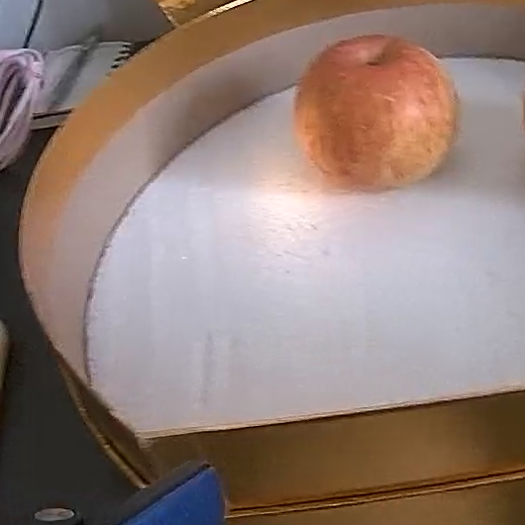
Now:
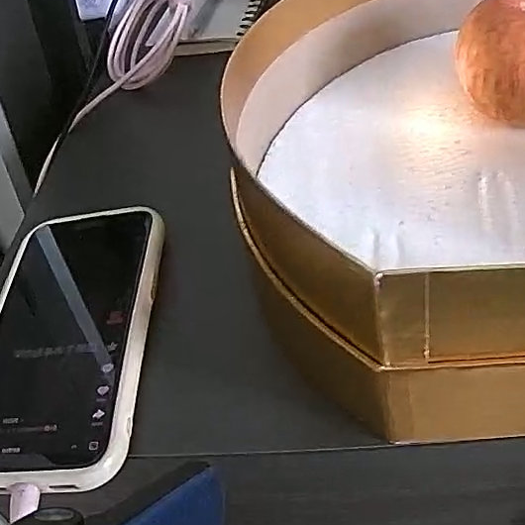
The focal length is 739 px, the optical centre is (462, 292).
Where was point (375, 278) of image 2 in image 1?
[145, 442]
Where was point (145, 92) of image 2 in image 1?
[6, 173]
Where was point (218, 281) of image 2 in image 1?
[59, 396]
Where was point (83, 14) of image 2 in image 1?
out of view
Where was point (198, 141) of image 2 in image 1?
hidden
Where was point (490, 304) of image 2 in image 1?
[278, 458]
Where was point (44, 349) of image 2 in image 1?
out of view
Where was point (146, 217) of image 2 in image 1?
out of view
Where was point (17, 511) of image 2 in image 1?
out of view
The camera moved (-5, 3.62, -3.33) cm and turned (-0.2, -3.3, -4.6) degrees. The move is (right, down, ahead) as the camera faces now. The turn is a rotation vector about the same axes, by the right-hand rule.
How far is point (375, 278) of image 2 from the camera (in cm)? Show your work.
Same point in image 1: (145, 442)
Lens distortion: too large to triangulate
Estimated depth ~ 21.6 cm
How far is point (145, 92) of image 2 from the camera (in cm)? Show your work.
Same point in image 1: (6, 173)
Lens distortion: too large to triangulate
Estimated depth ~ 46.0 cm
